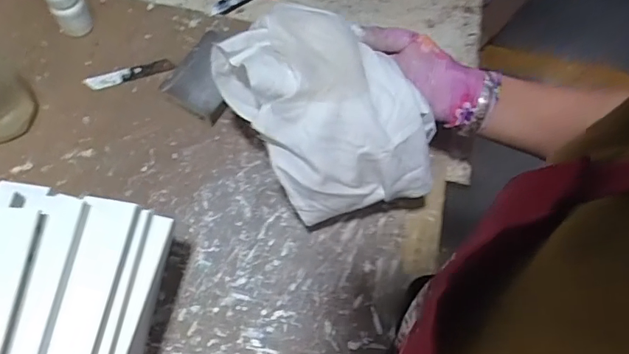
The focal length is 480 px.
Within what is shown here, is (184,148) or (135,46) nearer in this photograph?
(184,148)

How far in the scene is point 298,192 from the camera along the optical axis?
1.413 ft

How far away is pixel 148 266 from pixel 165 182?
14.0 centimetres

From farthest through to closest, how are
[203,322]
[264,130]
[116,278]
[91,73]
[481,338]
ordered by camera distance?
[91,73] > [203,322] > [264,130] > [116,278] > [481,338]

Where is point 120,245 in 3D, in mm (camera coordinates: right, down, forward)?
(-150, 53, 366)

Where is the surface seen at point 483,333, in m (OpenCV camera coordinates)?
(0.081, 0.076, 0.233)

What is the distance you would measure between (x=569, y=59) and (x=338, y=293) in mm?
1574

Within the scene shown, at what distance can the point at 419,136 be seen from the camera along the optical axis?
0.416m

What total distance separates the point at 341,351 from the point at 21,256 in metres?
0.285

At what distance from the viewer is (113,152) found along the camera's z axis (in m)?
0.524

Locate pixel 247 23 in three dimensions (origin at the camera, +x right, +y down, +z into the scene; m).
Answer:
(-0.087, -0.199, 0.612)

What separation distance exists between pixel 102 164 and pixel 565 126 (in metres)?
0.469

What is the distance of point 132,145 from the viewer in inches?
20.81

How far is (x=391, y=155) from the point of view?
1.348ft

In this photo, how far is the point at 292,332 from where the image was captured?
46.0 cm

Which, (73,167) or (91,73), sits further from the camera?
(91,73)

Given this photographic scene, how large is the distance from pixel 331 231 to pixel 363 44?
0.191 meters

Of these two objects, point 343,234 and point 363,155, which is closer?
point 363,155

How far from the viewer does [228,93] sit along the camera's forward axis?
0.440 meters

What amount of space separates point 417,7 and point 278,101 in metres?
0.333

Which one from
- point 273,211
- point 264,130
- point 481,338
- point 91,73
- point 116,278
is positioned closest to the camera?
point 481,338

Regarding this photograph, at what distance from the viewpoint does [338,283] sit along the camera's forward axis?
0.481 metres

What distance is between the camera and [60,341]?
35.1 centimetres
